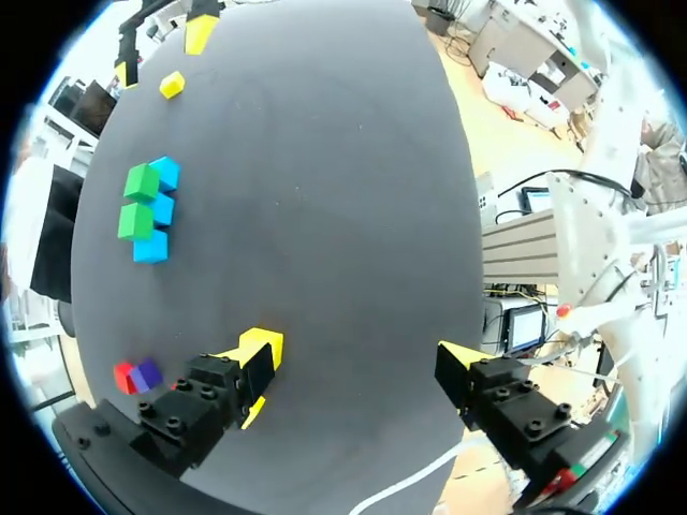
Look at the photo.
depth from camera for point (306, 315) 19 centimeters
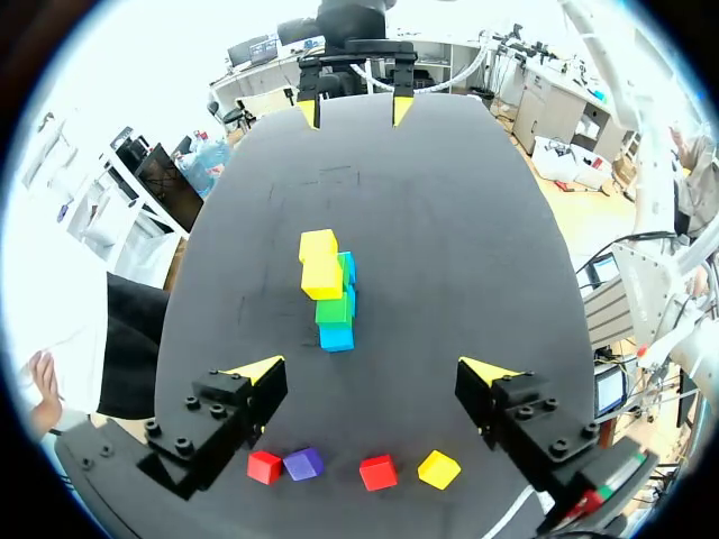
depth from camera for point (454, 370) 24 centimeters
